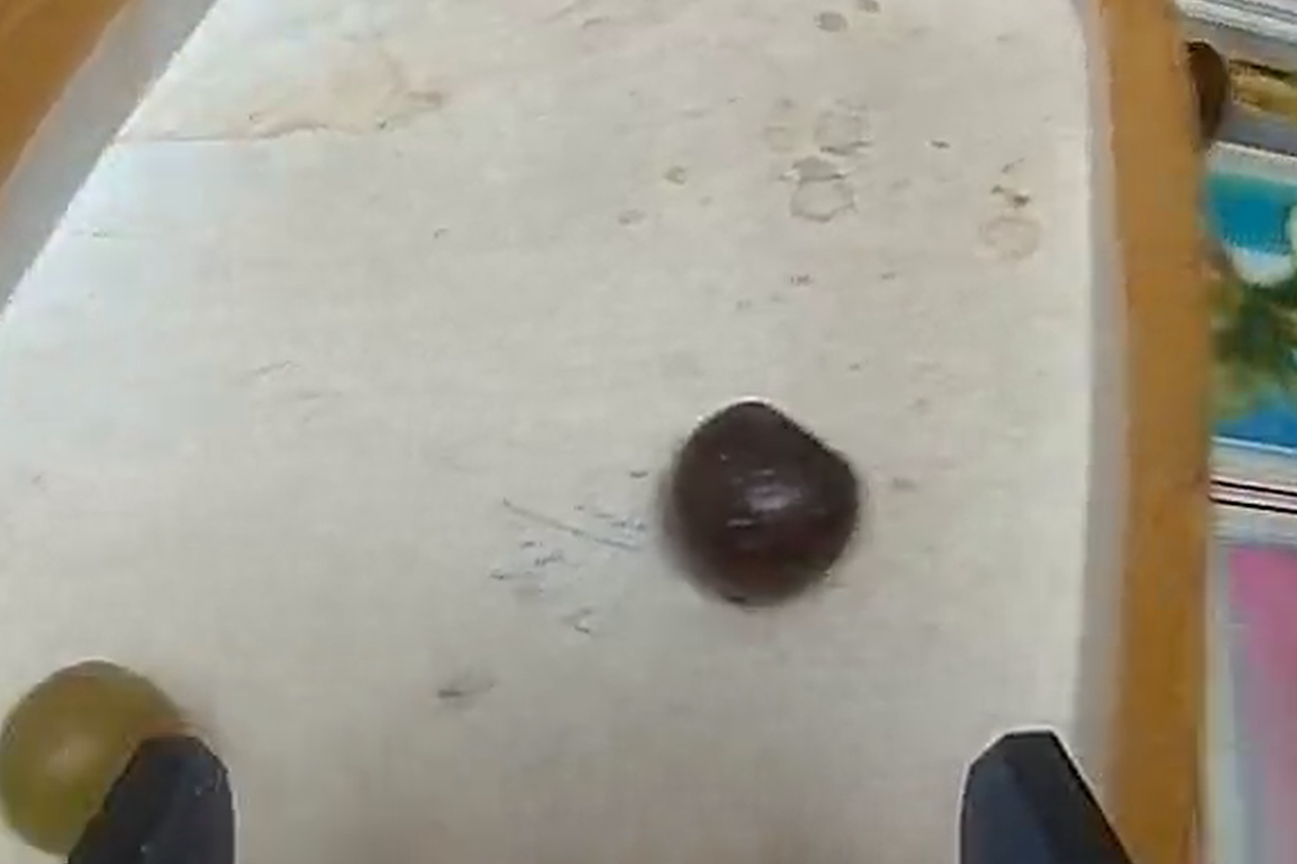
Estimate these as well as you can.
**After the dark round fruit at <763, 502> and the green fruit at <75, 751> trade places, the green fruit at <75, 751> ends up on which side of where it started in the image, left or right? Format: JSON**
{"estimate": "right"}

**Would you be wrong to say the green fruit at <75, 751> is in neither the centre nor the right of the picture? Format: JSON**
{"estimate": "no"}

